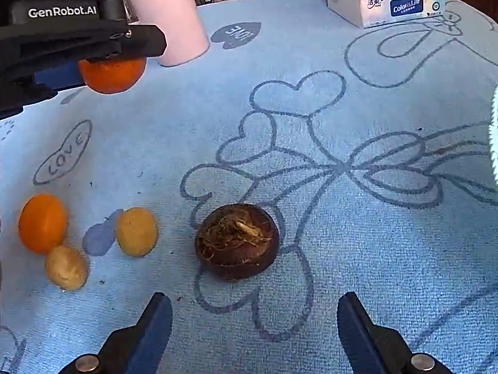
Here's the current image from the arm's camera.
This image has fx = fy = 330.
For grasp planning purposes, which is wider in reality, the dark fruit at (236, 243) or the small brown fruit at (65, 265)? dark fruit
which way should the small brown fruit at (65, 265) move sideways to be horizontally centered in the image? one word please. right
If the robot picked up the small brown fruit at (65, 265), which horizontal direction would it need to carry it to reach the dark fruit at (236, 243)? right
